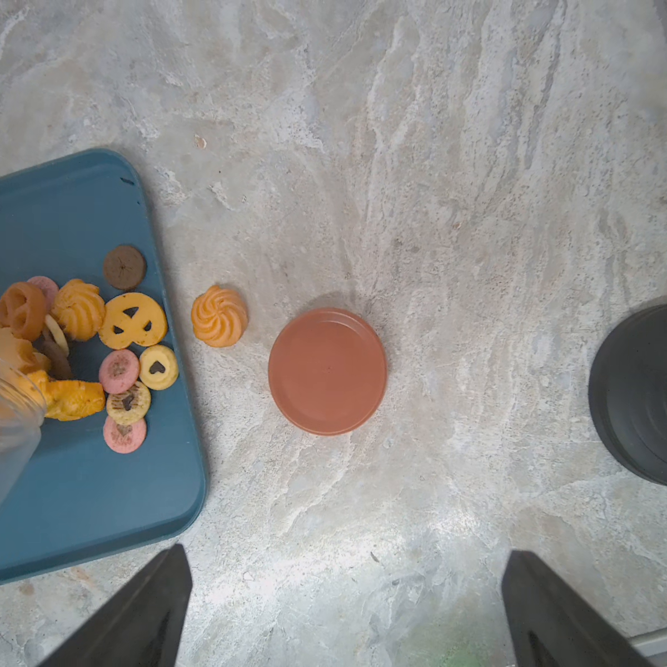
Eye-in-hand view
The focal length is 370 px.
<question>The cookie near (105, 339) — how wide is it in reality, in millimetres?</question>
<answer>45mm</answer>
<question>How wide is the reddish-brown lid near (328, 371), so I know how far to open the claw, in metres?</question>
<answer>0.082m</answer>
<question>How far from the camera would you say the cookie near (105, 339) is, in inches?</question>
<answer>10.6in</answer>
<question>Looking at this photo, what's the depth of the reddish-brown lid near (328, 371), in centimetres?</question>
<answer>25.5cm</answer>
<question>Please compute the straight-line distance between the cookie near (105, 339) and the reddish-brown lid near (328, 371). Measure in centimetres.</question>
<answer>16.2cm</answer>
